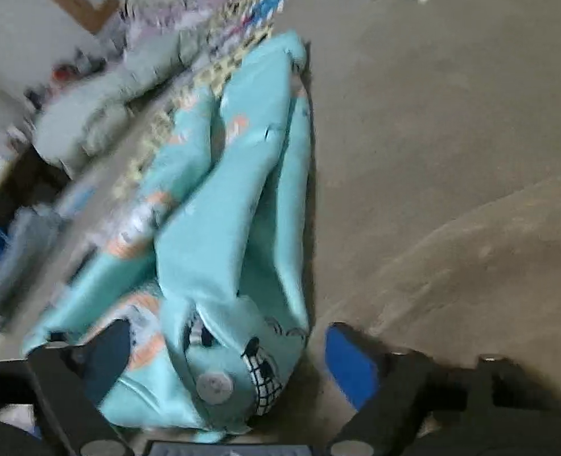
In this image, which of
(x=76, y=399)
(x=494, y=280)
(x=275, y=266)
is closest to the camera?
(x=76, y=399)

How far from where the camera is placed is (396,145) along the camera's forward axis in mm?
208

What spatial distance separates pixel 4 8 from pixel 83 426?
238.8 centimetres

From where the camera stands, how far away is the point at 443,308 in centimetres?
13.7

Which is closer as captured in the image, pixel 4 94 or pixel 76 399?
pixel 76 399

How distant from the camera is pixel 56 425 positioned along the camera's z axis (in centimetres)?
5.8

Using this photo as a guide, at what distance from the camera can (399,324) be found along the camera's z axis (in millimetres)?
146

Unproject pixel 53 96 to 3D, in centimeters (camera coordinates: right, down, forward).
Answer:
(-104.6, -62.2, 170.6)

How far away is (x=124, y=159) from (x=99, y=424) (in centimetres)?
68.1

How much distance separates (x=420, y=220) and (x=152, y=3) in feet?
4.90

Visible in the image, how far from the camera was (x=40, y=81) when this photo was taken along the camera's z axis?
1959 mm

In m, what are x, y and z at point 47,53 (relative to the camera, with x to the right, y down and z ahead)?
(-1.193, -0.924, 1.838)

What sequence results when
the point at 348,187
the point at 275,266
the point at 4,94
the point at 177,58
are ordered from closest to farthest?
the point at 275,266, the point at 348,187, the point at 177,58, the point at 4,94

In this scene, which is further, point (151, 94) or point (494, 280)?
point (151, 94)

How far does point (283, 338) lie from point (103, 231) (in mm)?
401

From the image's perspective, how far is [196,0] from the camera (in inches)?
47.85

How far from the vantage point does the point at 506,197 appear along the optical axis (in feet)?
0.47

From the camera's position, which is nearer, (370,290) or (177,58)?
(370,290)

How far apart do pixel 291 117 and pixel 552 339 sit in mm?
225

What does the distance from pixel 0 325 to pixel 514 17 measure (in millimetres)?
729

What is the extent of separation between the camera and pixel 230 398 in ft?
0.45

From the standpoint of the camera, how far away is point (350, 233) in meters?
0.19

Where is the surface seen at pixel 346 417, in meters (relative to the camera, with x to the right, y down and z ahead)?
(0.024, 0.065, 0.136)
